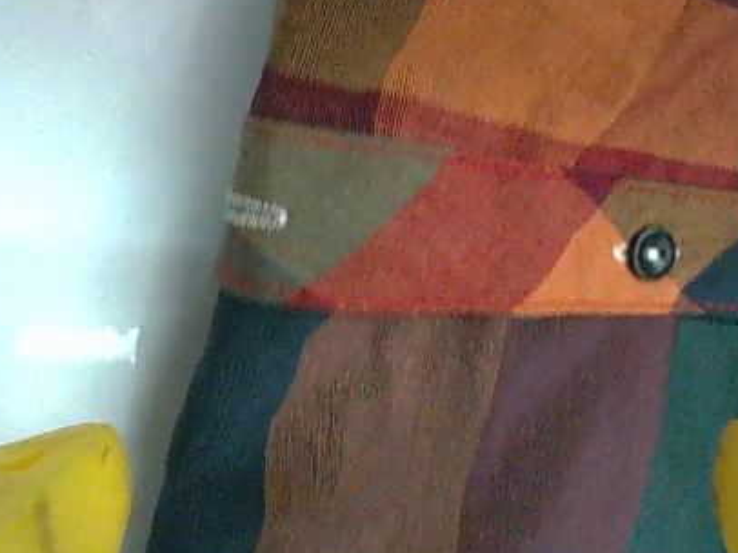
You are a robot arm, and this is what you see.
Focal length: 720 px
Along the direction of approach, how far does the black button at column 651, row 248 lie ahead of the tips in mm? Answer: 67 millimetres.
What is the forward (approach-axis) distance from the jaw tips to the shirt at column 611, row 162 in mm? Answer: 67 millimetres.
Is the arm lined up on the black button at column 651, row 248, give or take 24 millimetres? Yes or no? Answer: No.
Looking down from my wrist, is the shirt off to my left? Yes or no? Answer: No.
